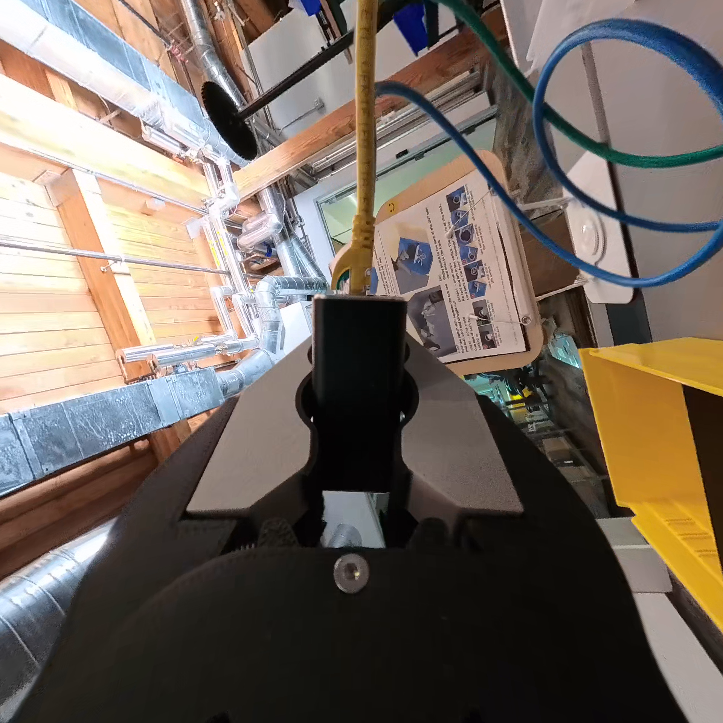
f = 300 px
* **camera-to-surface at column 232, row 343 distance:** 9 ft
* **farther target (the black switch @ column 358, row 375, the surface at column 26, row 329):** the surface at column 26, row 329
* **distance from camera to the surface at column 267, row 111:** 15 ft
